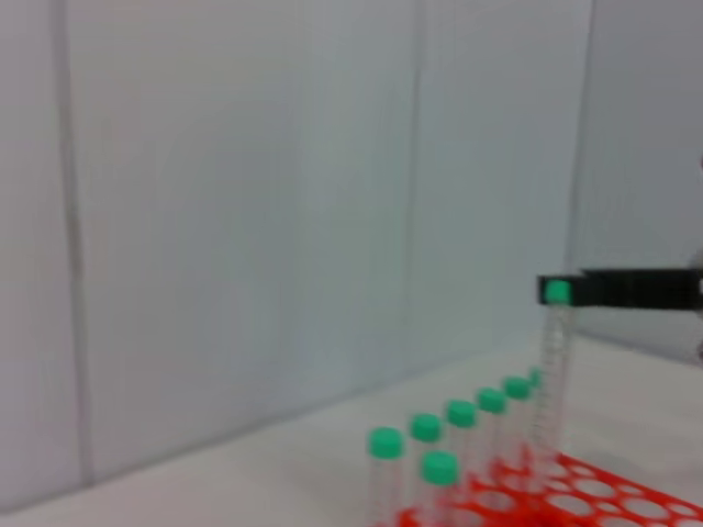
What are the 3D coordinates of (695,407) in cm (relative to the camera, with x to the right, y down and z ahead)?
(41.6, 16.7, 79.8)

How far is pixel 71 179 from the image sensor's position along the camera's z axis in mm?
502

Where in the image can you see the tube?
(553, 374)

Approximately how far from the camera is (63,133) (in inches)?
19.35

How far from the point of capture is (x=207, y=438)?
630 mm

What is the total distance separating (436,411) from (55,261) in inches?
16.84

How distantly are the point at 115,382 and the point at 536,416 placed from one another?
13.25 inches

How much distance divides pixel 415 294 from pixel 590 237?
1.215 ft

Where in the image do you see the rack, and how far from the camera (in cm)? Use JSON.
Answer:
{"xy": [570, 494], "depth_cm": 47.0}

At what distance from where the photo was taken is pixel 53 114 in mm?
484

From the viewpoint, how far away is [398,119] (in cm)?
72.6

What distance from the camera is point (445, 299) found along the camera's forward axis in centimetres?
84.4

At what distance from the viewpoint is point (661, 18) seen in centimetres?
91.0

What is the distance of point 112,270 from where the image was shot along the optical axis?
537 millimetres

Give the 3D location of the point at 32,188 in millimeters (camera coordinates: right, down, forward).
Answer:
(-223, -56, 485)

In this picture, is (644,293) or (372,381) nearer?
(644,293)

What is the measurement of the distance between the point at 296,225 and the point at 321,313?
10.3 cm

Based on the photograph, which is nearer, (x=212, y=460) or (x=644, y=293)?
(x=644, y=293)

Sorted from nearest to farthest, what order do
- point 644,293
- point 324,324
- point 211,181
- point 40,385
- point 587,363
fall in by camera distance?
point 644,293 → point 40,385 → point 211,181 → point 324,324 → point 587,363
